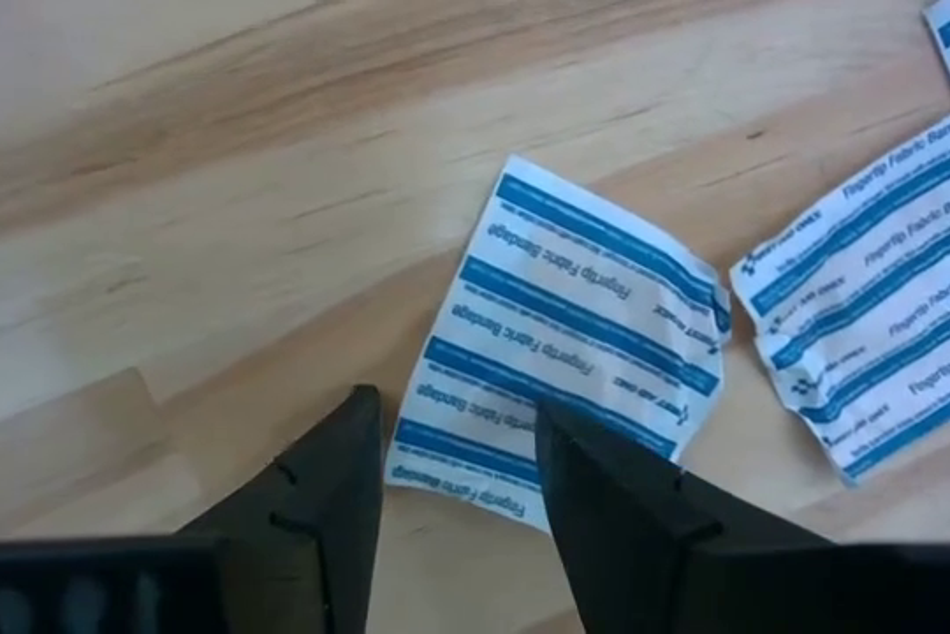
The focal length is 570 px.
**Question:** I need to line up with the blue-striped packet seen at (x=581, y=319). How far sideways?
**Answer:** right 0.021 m

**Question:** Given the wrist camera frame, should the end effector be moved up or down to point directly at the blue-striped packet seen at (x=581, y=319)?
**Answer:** up

